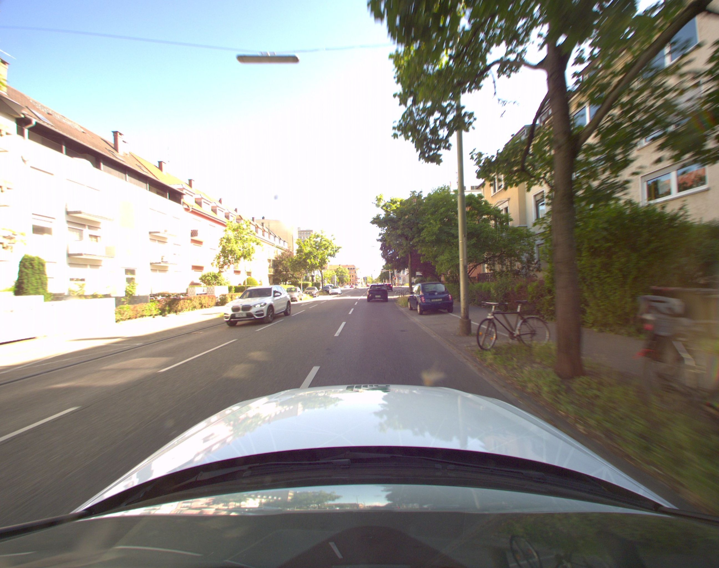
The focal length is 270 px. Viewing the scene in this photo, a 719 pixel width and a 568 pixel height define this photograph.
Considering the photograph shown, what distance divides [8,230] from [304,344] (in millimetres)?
18326

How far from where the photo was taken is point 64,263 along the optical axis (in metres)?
17.4

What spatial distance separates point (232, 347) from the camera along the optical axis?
6818mm

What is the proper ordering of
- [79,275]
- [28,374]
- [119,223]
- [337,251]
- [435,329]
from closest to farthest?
1. [28,374]
2. [435,329]
3. [79,275]
4. [119,223]
5. [337,251]

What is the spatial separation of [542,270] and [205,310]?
20.5m

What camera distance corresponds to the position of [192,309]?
18.6 m

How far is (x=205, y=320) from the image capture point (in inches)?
534

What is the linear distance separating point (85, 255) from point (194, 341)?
1680 cm

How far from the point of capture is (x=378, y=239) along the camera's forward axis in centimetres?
2129

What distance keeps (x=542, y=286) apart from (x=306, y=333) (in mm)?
8432

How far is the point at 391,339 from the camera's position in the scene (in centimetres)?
735

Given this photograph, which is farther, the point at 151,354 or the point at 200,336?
the point at 200,336

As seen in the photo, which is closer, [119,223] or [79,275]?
[79,275]

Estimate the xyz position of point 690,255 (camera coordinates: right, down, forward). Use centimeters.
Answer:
(1047, -87, 863)

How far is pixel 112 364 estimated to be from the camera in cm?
599

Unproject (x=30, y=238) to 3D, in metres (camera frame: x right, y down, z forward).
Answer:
(-19.39, -2.52, 15.61)

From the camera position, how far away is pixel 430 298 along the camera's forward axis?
41.2ft

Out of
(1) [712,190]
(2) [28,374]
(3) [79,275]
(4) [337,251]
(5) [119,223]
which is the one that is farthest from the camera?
(4) [337,251]

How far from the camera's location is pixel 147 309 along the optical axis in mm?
14641

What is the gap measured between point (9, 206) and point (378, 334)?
20.3 metres

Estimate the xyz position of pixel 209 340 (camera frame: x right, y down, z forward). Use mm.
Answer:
(-4716, 1740, 8179)

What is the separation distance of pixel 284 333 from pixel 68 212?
19974mm
